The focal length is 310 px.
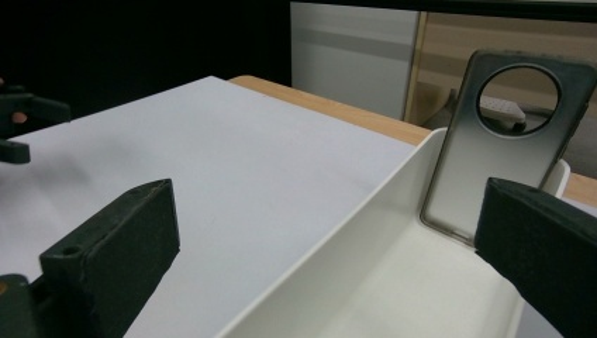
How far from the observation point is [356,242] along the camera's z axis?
213mm

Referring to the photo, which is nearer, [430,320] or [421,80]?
[430,320]

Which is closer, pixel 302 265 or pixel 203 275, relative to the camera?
pixel 302 265

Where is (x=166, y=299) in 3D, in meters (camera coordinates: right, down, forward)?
(-0.108, 0.108, 0.252)

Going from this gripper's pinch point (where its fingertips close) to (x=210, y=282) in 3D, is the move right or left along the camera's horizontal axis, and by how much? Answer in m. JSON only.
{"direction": "left", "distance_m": 0.084}

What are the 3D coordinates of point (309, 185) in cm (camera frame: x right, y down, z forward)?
(1.3, 2.0, 36.9)

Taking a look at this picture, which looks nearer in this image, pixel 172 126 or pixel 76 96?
pixel 172 126

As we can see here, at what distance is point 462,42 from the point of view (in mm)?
1270

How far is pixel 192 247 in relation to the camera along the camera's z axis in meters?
0.297

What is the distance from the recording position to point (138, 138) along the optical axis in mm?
489

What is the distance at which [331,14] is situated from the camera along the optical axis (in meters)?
1.592

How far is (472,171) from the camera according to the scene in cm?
26.9

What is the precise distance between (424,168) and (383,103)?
143.4 centimetres

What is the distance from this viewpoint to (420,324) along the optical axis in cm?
22.5

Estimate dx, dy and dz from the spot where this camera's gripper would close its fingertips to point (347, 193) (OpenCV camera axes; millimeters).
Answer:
(48, 22, 240)

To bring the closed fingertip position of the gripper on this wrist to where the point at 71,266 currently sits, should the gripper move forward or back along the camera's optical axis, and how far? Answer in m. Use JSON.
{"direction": "back", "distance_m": 0.059}

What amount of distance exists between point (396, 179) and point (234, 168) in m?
0.238

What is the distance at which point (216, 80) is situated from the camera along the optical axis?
69.8 centimetres

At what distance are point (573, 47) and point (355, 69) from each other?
34.71 inches

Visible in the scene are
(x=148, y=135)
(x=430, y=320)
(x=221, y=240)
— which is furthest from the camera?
(x=148, y=135)

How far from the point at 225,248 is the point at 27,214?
0.806 ft

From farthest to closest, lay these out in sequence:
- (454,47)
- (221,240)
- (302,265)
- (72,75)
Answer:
(454,47), (72,75), (221,240), (302,265)

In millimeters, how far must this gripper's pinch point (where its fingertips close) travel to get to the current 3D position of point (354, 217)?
87

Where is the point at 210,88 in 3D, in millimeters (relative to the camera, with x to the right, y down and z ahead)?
(-190, -176, 666)

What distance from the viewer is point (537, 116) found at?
5.637ft

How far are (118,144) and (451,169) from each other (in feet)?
1.520

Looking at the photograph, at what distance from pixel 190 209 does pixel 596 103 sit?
140.6cm
